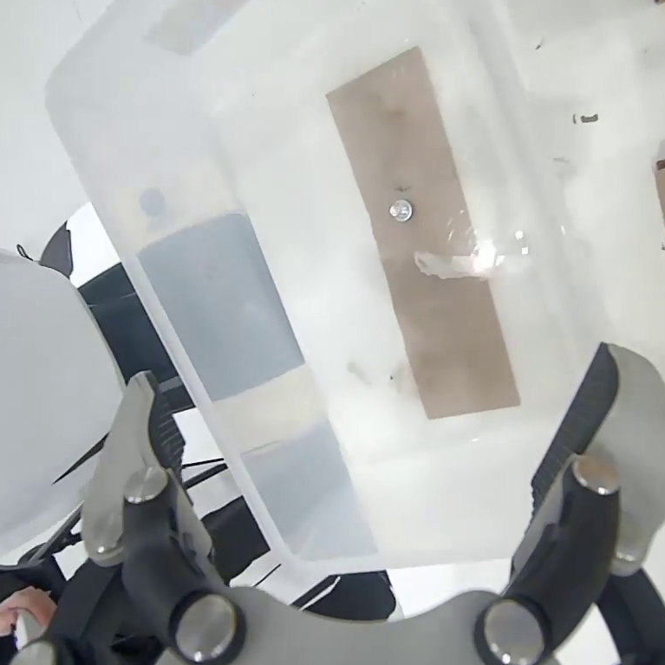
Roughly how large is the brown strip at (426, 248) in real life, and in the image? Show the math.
True span ≈ 21.6 cm
Edge pixels: (372, 69), (476, 412)
Apparent span = √((476 − 372)² + (412 − 69)²) = 358 px
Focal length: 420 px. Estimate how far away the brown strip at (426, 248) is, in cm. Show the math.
Depth = focal length × true span / apparent span = 420 × 21.6 / 358 = 25.3 cm
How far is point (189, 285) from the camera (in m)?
0.239
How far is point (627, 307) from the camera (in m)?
0.225
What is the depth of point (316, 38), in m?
0.236
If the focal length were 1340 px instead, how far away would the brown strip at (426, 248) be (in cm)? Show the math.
Depth = focal length × true span / apparent span = 1340 × 21.6 / 358 = 80.8 cm
